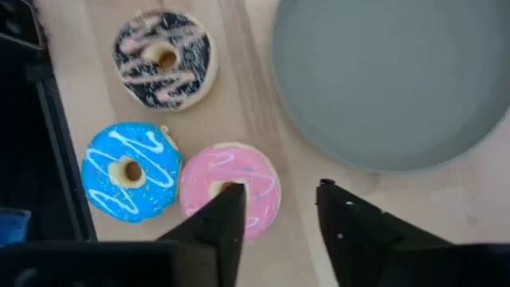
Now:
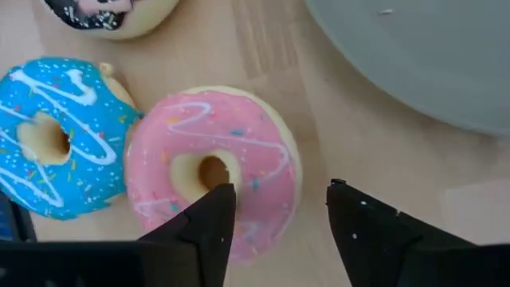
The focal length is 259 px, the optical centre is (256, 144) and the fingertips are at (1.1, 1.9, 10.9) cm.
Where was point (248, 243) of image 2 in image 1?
[253, 228]
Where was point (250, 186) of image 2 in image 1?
[254, 198]
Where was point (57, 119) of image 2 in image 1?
[137, 161]
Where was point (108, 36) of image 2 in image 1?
[169, 112]
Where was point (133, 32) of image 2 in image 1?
[182, 108]
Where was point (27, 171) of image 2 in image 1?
[114, 192]
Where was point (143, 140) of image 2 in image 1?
[193, 174]
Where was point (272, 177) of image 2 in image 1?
[267, 193]
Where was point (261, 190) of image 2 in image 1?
[261, 200]
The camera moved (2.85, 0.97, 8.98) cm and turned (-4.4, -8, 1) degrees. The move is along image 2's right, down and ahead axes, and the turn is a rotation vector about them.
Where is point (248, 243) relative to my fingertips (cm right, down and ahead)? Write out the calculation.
Same point in image 1: (253, 228)
Lens distortion: small
With the camera's turn undone = (253, 228) rotated by (4.4, 8, -1) degrees = (290, 207)
Shift in x = 290 - 248 = 42 px
Pixels from centre = 290 - 256 = 34 px
Depth = (focal length · move right - pixels from centre · move ahead) / shift = (259 · 2.85 - 34 · 8.98) / 42 = (738.15 - 305.32) / 42 = 432.83 / 42 = 10.3 cm
Right of the camera = (x - centre x) · depth / focal length = (248 - 256) · 10.3 / 259 = -0.3 cm
Down from the camera = (y - centre y) · depth / focal length = (243 - 144) · 10.3 / 259 = 3.9 cm
From the fingertips = (right, down, depth) - fingertips = (-0.3, 3.9, 10.3) - (1.1, 1.9, 10.9) = (-1.4, 2.0, -0.6) cm
Would the fingertips close on that exact spot? maybe
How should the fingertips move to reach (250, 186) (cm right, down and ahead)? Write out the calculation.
Same point in image 1: (254, 198)
Lens distortion: small
With the camera's turn undone = (254, 198) rotated by (4.4, 8, -1) degrees = (291, 178)
Shift in x = 291 - 250 = 41 px
Pixels from centre = 291 - 256 = 35 px
Depth = (focal length · move right - pixels from centre · move ahead) / shift = (259 · 2.85 - 35 · 8.98) / 41 = (738.15 - 314.3) / 41 = 423.85 / 41 = 10.3 cm
Right of the camera = (x - centre x) · depth / focal length = (250 - 256) · 10.3 / 259 = -0.2 cm
Down from the camera = (y - centre y) · depth / focal length = (186 - 144) · 10.3 / 259 = 1.7 cm
From the fingertips = (right, down, depth) - fingertips = (-0.2, 1.7, 10.3) - (1.1, 1.9, 10.9) = (-1.3, -0.2, -0.6) cm
Would the fingertips close on that exact spot? yes
